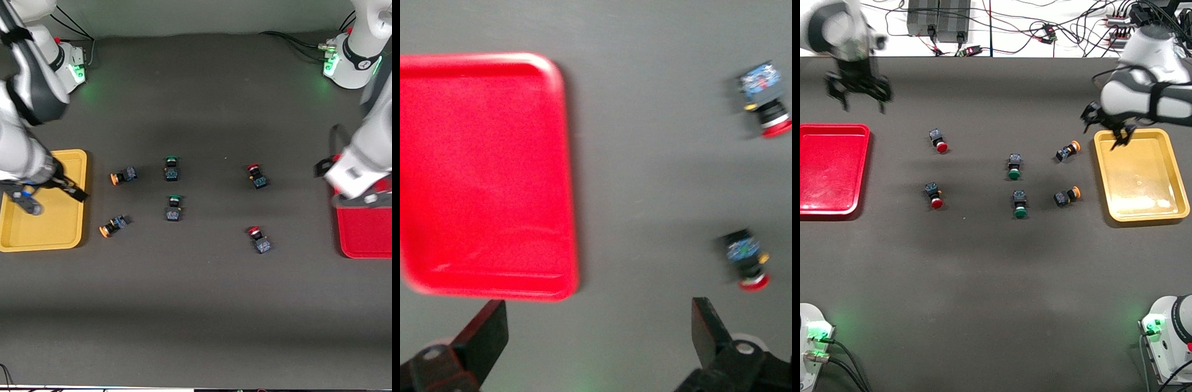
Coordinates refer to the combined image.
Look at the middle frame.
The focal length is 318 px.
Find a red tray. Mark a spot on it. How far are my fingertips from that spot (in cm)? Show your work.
Where the fingertips would meet: at (600, 319), depth ≈ 16.4 cm
Red tray: at (472, 171), depth ≈ 43.2 cm
Ahead = object depth - fingertip depth = 43.2 - 16.4 = 26.8 cm
Right of the fingertips ≈ -19.3 cm
Down from the fingertips ≈ -10.0 cm
Distance = √(ahead² + right² + down²) = √(26.8² + (-19.3)² + (-10.0)²) = 34.5 cm
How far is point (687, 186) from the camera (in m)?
0.409
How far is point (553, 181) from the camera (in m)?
0.423
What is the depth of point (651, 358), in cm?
50.7
